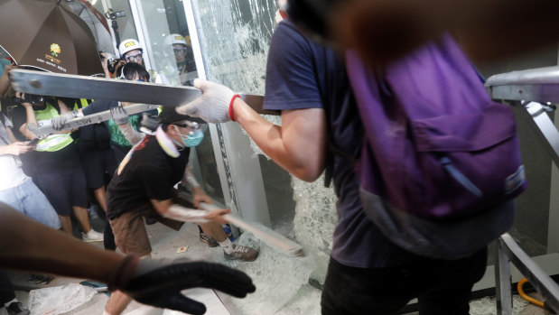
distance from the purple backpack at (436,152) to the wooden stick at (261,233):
1.29 metres
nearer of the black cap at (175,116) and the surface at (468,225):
the surface at (468,225)
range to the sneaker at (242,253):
2.70 metres
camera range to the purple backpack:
0.88 metres
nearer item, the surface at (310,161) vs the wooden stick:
the surface at (310,161)
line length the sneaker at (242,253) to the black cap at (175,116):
1.21 metres
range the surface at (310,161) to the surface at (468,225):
0.42 metres
